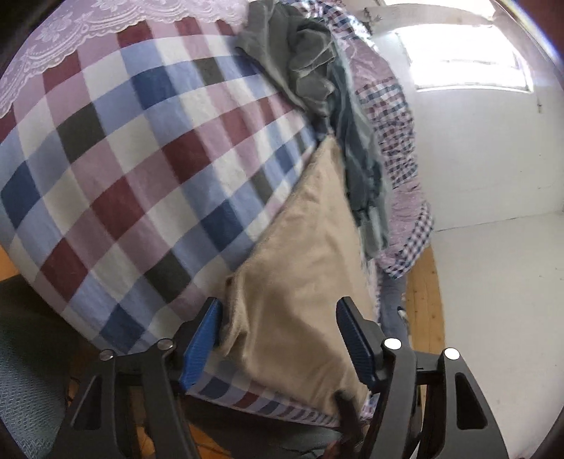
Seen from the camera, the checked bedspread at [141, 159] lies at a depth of 3.7 inches.
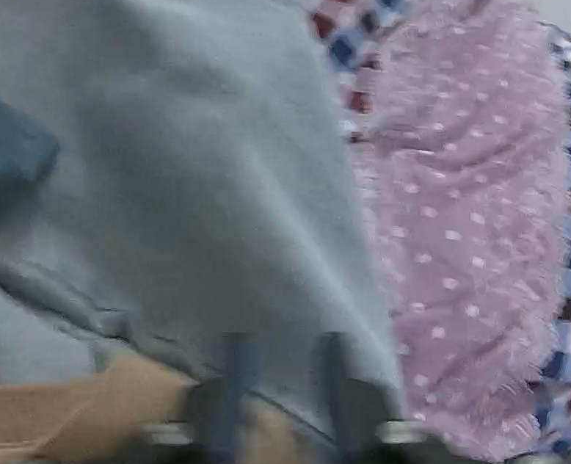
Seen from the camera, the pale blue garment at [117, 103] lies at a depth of 7.6 inches.
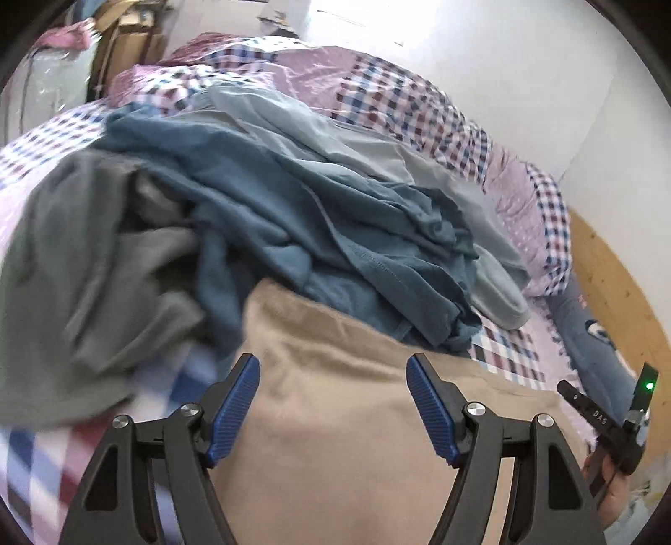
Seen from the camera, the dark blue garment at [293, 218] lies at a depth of 9.0 inches.
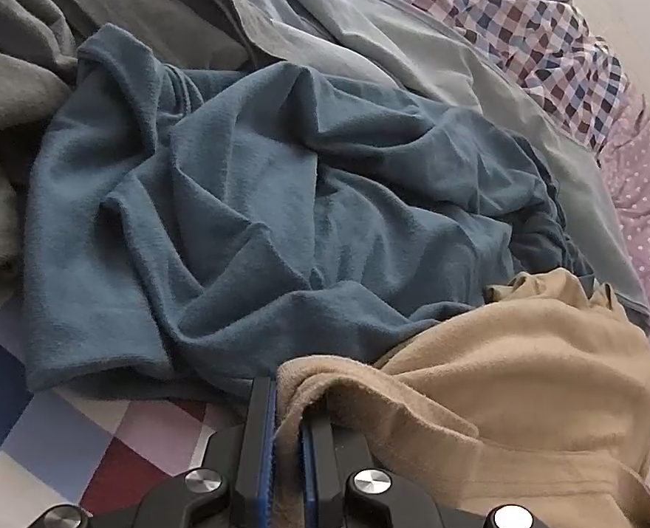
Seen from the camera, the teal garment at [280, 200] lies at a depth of 7.8 inches.
